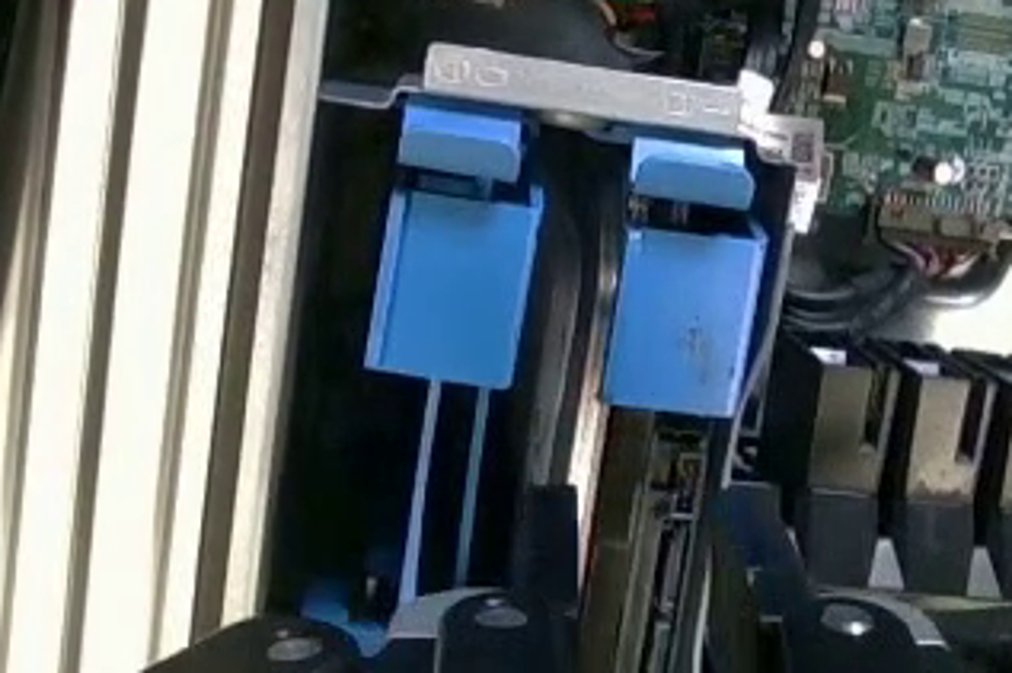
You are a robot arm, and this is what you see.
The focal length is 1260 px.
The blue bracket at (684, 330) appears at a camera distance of 0.180 metres.
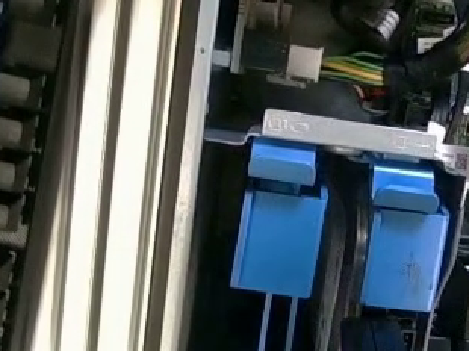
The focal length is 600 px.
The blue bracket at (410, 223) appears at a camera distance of 0.154 metres.
